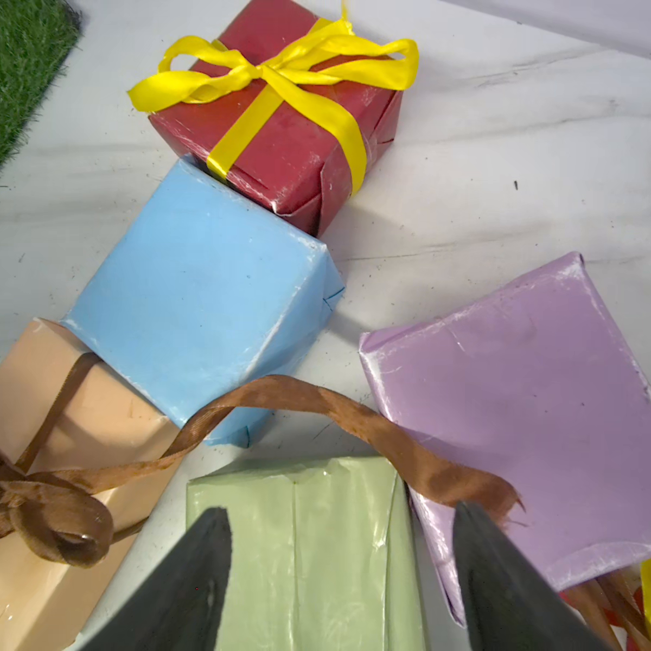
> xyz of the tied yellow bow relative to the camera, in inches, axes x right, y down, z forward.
(-1.7, -6.1, 9.9)
